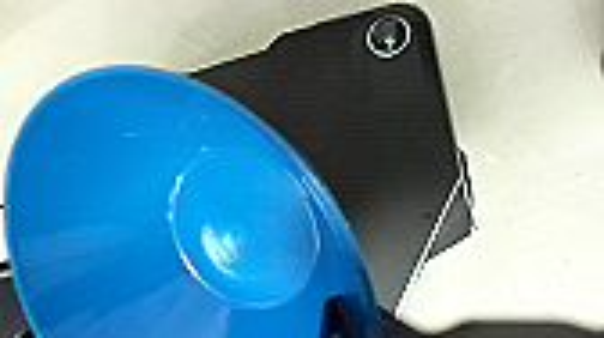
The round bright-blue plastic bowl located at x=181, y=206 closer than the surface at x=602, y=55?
yep
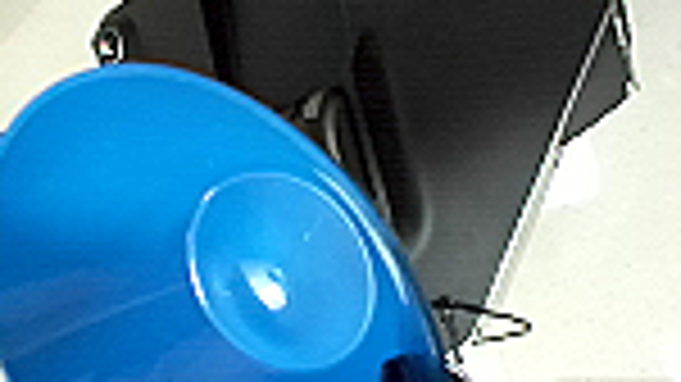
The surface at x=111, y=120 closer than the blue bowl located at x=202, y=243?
yep
